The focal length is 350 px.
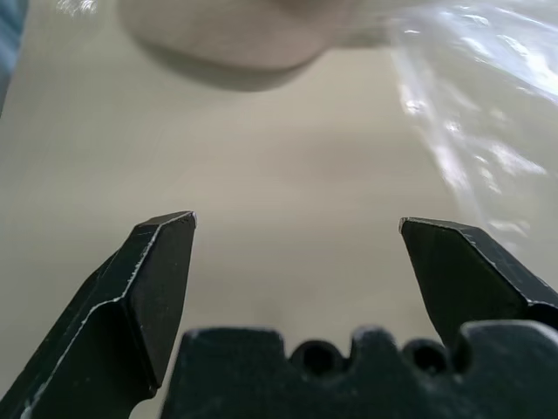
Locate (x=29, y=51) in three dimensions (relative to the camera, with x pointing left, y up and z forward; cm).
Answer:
(14.4, 9.2, 19.9)

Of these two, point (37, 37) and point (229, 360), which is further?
point (37, 37)

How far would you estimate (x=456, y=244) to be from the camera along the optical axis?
0.075 meters

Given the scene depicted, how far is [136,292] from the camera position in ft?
0.198

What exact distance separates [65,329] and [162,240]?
2.5cm

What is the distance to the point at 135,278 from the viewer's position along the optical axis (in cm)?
6.1

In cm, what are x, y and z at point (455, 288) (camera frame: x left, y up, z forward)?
(-3.9, -1.7, 7.4)

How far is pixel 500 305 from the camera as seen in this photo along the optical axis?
0.205ft

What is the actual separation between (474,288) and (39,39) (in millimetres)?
252

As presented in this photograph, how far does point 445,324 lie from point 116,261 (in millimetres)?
71

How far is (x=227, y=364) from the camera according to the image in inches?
2.05

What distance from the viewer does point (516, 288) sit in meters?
0.060

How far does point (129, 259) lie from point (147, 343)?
0.016 m

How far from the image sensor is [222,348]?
5.4 cm

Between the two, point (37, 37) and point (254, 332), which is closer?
point (254, 332)

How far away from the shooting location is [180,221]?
88 mm

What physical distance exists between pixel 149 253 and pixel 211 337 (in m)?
0.023

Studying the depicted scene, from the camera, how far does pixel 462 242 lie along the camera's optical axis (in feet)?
0.241

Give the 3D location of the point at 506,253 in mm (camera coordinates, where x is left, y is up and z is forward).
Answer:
(-46, -9, 68)

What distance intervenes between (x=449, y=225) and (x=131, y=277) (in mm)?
70
